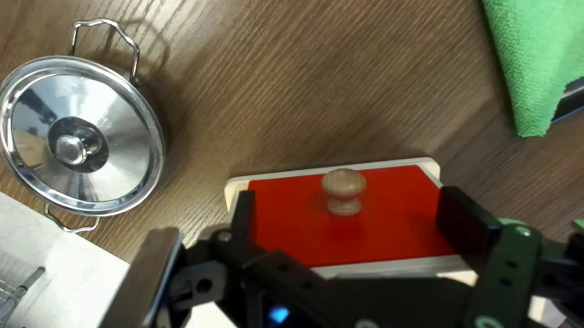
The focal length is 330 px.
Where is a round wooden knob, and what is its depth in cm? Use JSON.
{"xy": [343, 180], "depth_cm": 18.0}
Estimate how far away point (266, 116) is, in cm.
22.4
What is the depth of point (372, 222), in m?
0.171
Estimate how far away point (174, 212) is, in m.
0.256
